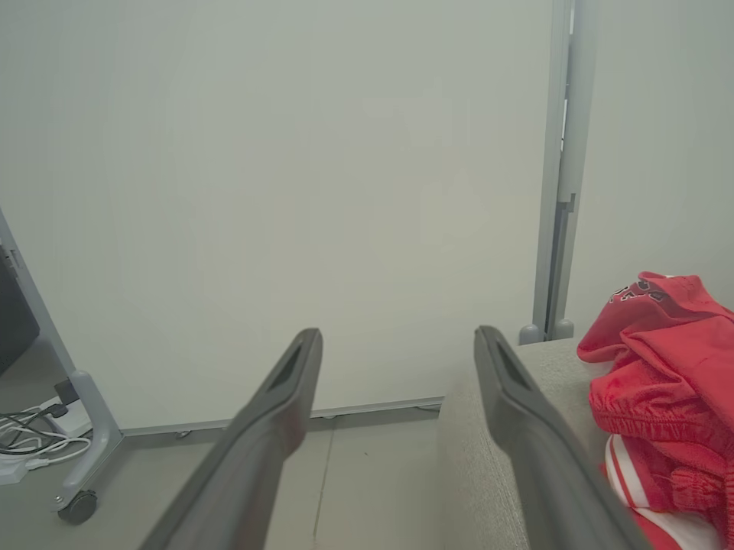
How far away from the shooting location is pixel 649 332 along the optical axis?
264 mm

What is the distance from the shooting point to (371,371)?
80.2 centimetres

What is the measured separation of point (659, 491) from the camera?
222 millimetres

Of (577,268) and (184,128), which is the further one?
(577,268)

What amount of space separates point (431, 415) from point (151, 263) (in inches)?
26.98

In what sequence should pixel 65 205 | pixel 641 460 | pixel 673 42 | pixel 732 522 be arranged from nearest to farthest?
pixel 732 522, pixel 641 460, pixel 673 42, pixel 65 205

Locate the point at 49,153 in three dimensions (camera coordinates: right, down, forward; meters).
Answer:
(-0.521, -0.200, 0.652)

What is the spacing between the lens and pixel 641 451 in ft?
0.782

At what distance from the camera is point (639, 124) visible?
62.2 centimetres

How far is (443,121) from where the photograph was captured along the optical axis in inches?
25.01

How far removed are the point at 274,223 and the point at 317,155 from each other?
0.143 meters

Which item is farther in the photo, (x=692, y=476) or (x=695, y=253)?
(x=695, y=253)

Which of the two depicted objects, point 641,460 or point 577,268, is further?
point 577,268

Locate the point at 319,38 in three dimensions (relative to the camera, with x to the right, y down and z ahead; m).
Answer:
(-0.071, -0.356, 0.596)

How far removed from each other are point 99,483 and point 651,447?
1021 mm

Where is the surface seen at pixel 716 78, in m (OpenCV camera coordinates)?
(0.573, -0.327, 0.581)

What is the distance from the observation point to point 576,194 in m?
0.674

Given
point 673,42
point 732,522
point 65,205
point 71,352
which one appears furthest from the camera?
point 71,352

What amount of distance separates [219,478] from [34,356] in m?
1.916

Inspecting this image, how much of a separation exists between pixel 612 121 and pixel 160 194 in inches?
30.79

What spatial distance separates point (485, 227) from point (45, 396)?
1409 millimetres

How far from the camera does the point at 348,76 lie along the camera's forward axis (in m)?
0.613

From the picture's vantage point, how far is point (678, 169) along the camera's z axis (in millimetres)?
641
